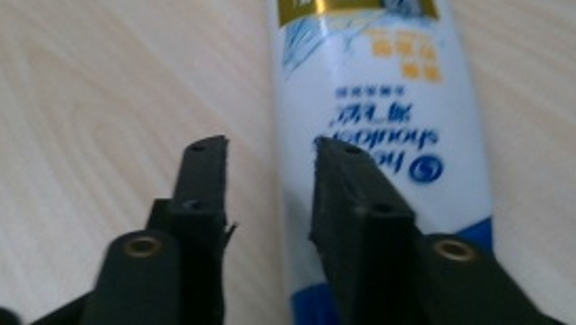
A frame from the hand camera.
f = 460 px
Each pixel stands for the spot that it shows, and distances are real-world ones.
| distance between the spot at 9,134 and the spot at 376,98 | 136 millimetres |
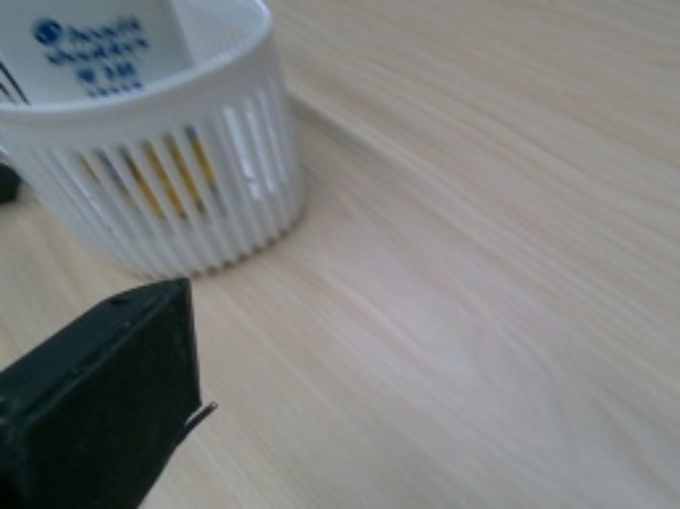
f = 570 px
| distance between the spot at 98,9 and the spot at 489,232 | 184 millimetres |
